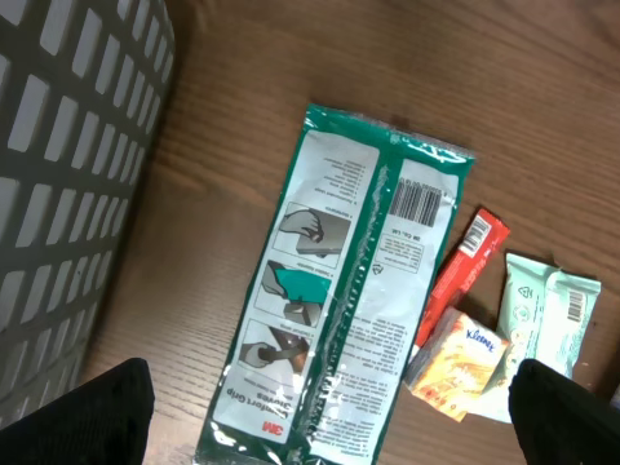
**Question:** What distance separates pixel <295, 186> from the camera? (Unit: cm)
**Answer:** About 32.6 cm from the camera.

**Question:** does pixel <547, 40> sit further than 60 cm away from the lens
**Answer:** no

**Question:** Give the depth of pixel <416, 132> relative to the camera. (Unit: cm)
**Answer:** 34.5 cm, roughly.

